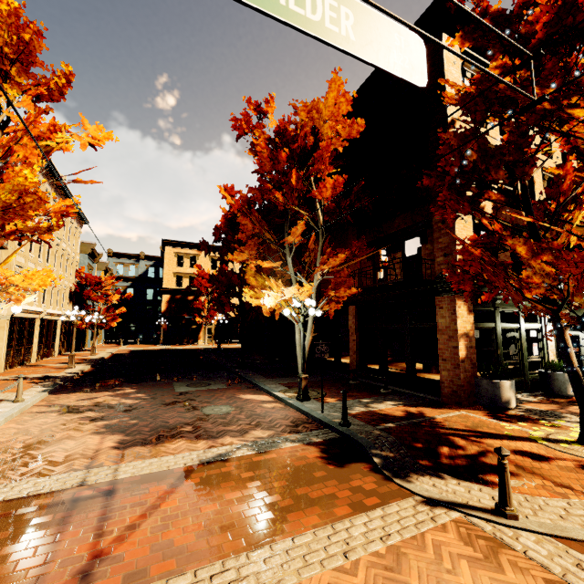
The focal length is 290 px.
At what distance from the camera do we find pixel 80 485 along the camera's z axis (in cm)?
479

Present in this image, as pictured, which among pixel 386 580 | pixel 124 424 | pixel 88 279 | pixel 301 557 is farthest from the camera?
pixel 88 279

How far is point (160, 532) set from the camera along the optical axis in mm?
3705

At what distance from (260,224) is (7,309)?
15276 millimetres

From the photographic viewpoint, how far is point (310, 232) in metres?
19.2

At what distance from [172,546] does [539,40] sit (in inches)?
415

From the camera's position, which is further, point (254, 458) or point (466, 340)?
point (466, 340)

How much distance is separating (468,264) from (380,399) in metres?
5.36

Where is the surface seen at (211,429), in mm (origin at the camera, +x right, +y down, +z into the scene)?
(-2066, 3513, 7469)

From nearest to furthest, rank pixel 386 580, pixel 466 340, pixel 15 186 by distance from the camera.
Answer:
pixel 386 580, pixel 15 186, pixel 466 340

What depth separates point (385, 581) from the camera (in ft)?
9.86

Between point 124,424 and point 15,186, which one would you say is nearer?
point 15,186

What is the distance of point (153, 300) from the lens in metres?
51.5

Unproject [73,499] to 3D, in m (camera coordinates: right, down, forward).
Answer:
(-3.30, 3.13, 4.41)

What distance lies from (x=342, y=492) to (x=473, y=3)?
35.1 ft

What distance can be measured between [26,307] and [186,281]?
25.8m

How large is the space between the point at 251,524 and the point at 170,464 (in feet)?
8.09

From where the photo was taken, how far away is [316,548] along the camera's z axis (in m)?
3.44

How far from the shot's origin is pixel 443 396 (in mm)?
9609

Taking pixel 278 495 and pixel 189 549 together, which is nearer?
pixel 189 549

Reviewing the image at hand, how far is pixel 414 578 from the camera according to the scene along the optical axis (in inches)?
119

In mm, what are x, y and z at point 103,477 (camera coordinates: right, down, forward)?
(-3257, 3209, 5047)

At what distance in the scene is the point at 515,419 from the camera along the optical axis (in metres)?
7.96
